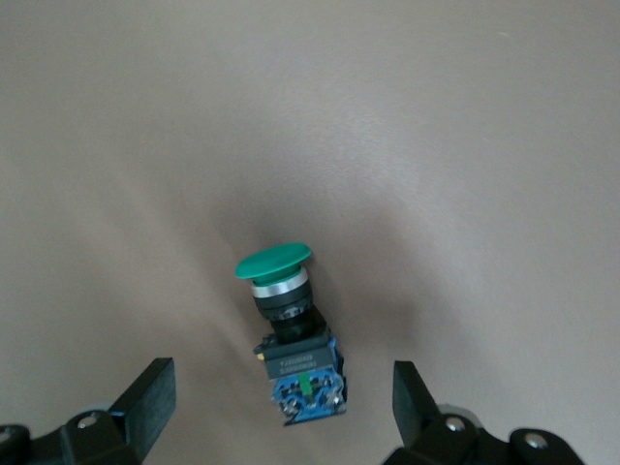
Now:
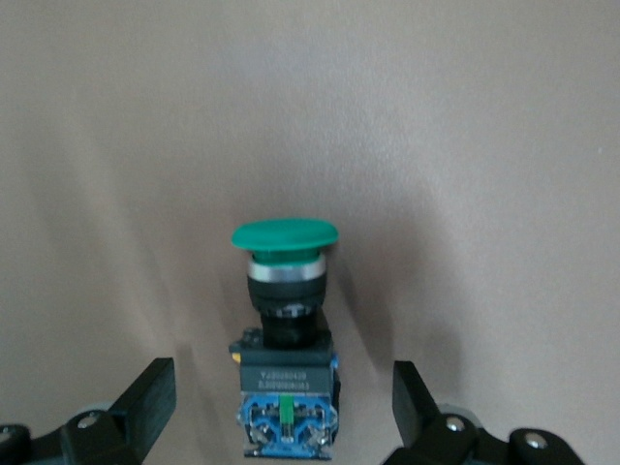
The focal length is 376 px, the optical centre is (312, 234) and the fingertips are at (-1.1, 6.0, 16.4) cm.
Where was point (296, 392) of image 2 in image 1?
[308, 370]
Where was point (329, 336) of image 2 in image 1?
[325, 325]
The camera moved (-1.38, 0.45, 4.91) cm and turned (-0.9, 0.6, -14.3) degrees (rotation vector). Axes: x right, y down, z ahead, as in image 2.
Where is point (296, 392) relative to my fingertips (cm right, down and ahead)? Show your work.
In image 1: (308, 370)
Lens distortion: small
Without the rotation = (308, 370) rotated by (0.9, -0.6, 14.3) degrees = (272, 358)
Disparity in y = 358 − 392 = -34 px
Pixels from centre = 358 − 234 = 124 px
Depth = (focal length × move down − pixels from centre × move ahead) ÷ disparity = (376 × 0.45 − 124 × 4.91) ÷ (-34) = (169.2 − 608.84) ÷ (-34) = -439.64 ÷ (-34) = 12.9 cm
Right of the camera = (x − centre x) × depth ÷ focal length = (296 − 312) × 12.9 ÷ 376 = -0.5 cm
Down from the camera = (y − centre y) × depth ÷ focal length = (392 − 234) × 12.9 ÷ 376 = 5.4 cm
From the fingertips = (right, down, depth) − fingertips = (-0.5, 5.4, 12.9) − (-1.1, 6.0, 16.4) = (0.6, -0.6, -3.5) cm
Would the fingertips close on that exact spot? maybe
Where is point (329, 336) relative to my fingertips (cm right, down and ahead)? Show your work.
In image 1: (325, 325)
Lens distortion: small
Without the rotation = (325, 325) rotated by (0.9, -0.6, 14.3) degrees = (299, 319)
Disparity in x = 299 − 329 = -30 px
Pixels from centre = 299 − 312 = -13 px
Depth = (focal length × move right − pixels from centre × move ahead) ÷ disparity = (376 × (-1.38) − (-13) × 4.91) ÷ (-30) = (-518.88 − (-63.83)) ÷ (-30) = -455.05 ÷ (-30) = 15.2 cm
Right of the camera = (x − centre x) × depth ÷ focal length = (329 − 312) × 15.2 ÷ 376 = 0.7 cm
Down from the camera = (y − centre y) × depth ÷ focal length = (336 − 234) × 15.2 ÷ 376 = 4.1 cm
From the fingertips = (right, down, depth) − fingertips = (0.7, 4.1, 15.2) − (-1.1, 6.0, 16.4) = (1.8, -1.9, -1.2) cm
Would the fingertips close on that exact spot? no
